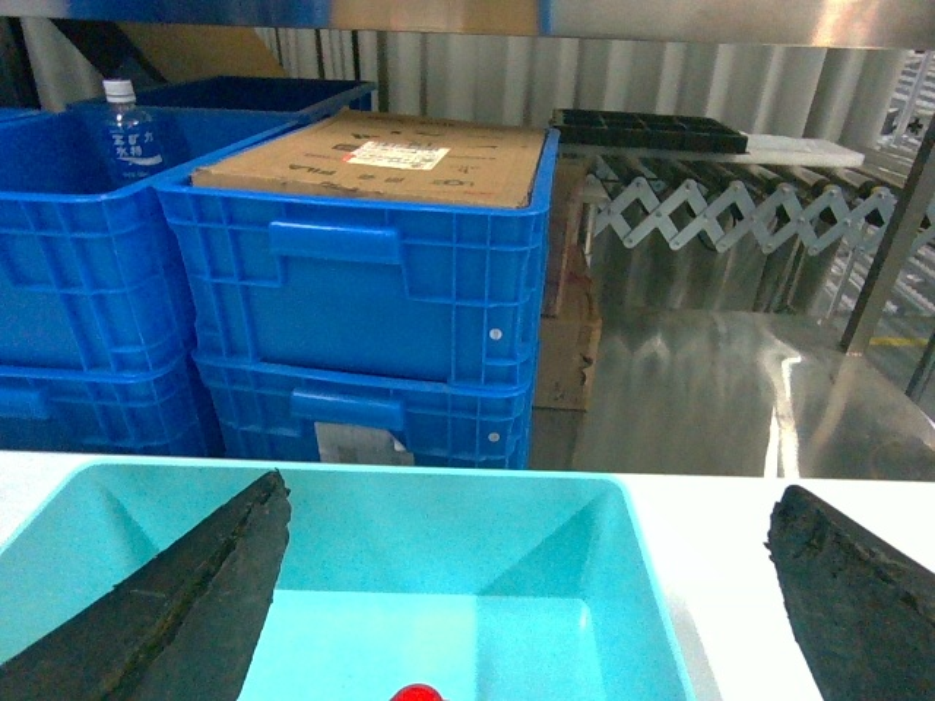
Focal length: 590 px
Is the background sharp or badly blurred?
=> Fairly sharp
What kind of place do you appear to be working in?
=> It looks like a warehouse or industrial storage area with stacked containers and a shiny floor.
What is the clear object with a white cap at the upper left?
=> A plastic bottle
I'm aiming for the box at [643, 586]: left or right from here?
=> Right.
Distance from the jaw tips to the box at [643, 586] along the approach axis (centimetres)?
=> 11.8 cm.
